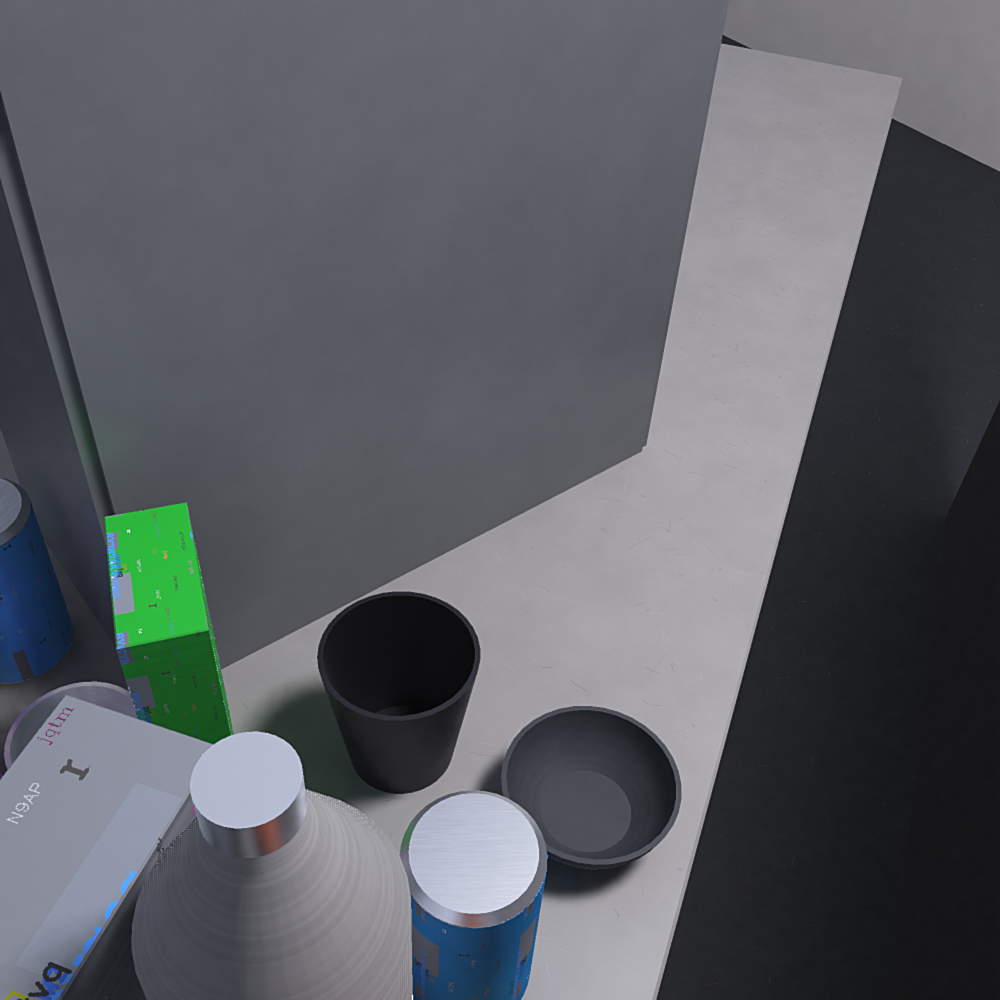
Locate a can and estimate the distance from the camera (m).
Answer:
(473, 896), 0.480 m

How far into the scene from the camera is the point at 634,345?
0.787m

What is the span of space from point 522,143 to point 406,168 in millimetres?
76

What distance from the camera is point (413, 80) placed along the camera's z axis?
1.762 feet

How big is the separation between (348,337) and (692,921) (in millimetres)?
985

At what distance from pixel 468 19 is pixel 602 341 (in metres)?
0.269

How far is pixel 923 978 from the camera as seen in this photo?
1161 millimetres

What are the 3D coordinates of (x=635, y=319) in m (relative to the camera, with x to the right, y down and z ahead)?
(0.093, -0.124, 0.769)

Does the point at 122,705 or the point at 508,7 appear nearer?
the point at 508,7

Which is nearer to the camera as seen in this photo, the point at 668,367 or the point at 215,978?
the point at 215,978

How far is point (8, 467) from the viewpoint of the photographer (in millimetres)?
832

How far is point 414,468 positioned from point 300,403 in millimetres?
116

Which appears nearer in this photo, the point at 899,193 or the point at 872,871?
the point at 872,871

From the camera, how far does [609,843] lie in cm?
63.1

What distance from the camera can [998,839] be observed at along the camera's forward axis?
1.043 meters

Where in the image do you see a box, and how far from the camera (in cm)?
[165, 623], 50.9 cm

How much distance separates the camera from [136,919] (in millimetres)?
349

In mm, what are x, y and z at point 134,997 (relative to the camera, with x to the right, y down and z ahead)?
(-134, 183, 410)

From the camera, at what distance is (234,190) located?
51.1cm
